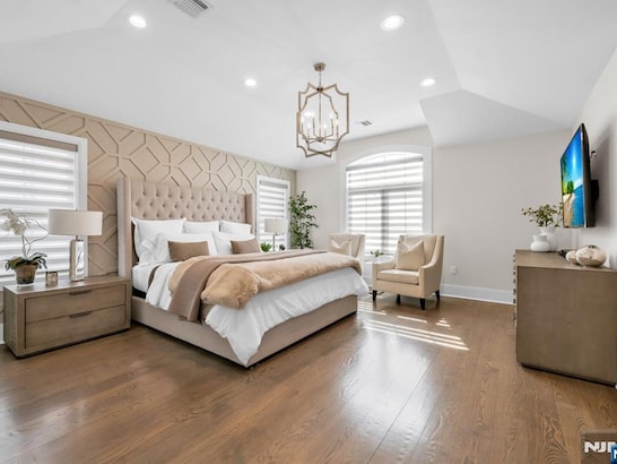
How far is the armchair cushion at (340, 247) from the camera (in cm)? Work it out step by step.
Edge pixels: (328, 246), (351, 248)
Real span ≈ 39.7 cm
Span in pixels = √((351 − 328)² + (248 − 246)²) = 23 px
Focal length ≈ 310 px
Depth = focal length × real span ÷ span in pixels = 310 × 39.7 ÷ 23 = 535.1 cm
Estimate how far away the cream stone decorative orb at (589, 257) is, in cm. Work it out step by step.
Edge pixels: (575, 256), (607, 256)
Real span ≈ 23.9 cm
Span in pixels = 607 − 575 = 32 px
Depth = focal length × real span ÷ span in pixels = 310 × 23.9 ÷ 32 = 231.5 cm
